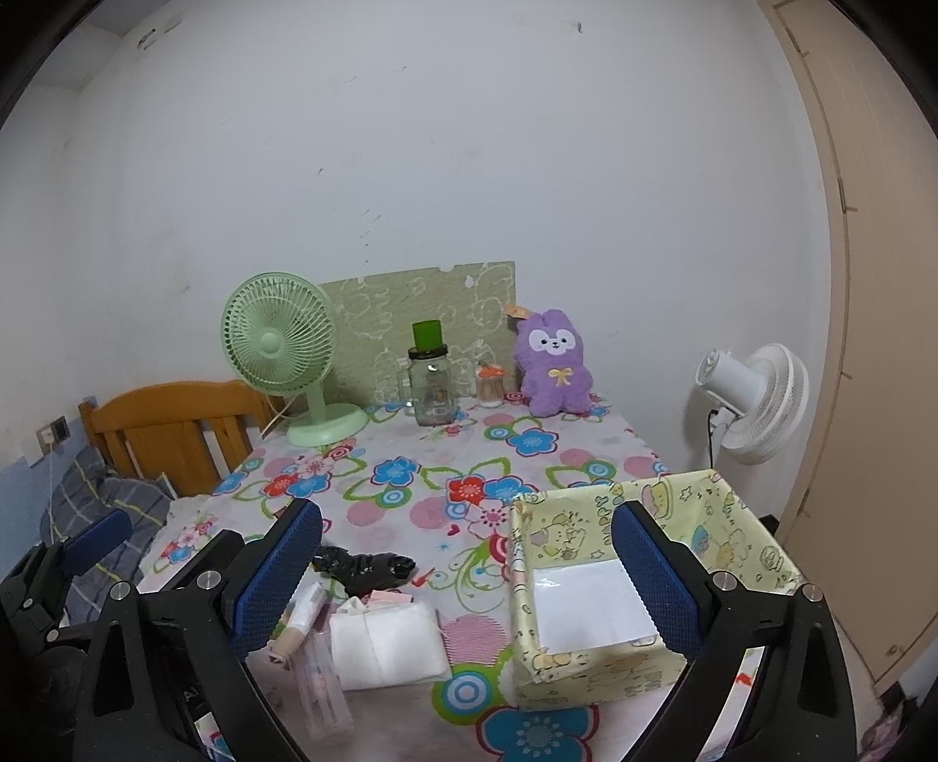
Prompt: If only the right half of the picture were blacked out, would the green fan at pixel column 278, row 321 be mostly blacked out too?
Response: no

Prompt: To slide the green fan at pixel column 278, row 321 toward the purple plush toy, which way should I push it, left or right, from the camera's view?
Response: right

Prompt: After the wrist spins the camera half a turn around its viewing axis, where would the white fan at pixel column 760, row 395 be relative to the purple plush toy: right or left?
Response: left

